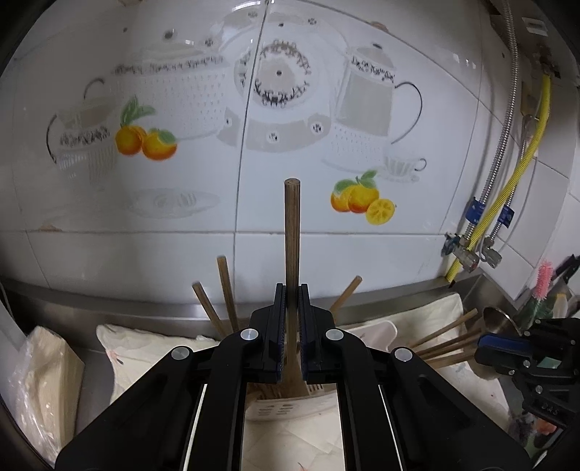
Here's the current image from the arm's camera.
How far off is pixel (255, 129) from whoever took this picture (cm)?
18.3 cm
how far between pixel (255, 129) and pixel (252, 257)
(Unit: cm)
14.1 cm
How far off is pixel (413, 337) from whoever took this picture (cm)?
38.8 cm
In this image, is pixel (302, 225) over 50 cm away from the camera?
nope
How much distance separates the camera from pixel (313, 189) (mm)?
230 mm
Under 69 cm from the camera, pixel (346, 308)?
yep
